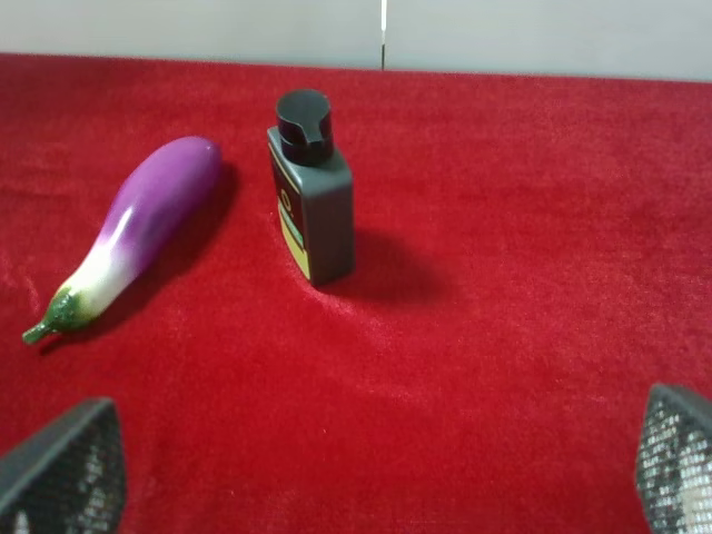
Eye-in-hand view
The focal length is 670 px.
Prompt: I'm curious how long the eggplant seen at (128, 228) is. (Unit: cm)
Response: 17.8 cm

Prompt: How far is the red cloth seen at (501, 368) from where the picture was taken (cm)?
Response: 41.5 cm

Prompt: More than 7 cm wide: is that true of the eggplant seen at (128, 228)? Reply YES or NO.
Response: NO

